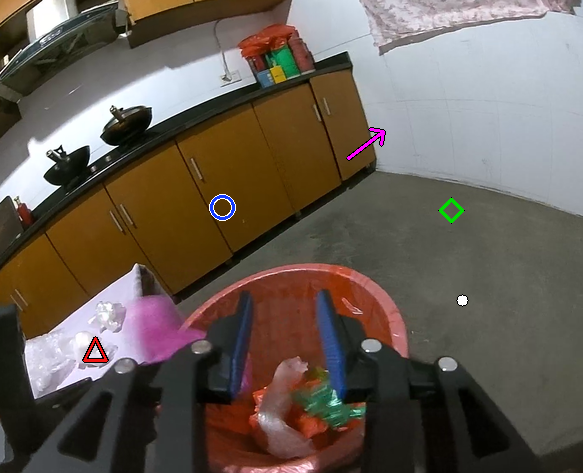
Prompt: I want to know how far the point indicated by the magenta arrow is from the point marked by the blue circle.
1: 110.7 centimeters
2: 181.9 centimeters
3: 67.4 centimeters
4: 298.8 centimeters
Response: 1

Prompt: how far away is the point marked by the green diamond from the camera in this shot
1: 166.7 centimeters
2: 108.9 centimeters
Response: 2

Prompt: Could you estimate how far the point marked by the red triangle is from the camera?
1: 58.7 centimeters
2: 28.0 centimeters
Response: 2

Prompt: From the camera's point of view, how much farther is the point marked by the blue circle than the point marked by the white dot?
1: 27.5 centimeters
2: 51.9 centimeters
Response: 2

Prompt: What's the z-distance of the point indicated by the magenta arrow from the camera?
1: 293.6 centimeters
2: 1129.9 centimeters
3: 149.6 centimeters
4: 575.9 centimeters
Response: 3

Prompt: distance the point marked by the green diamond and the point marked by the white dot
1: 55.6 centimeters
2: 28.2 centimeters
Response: 1

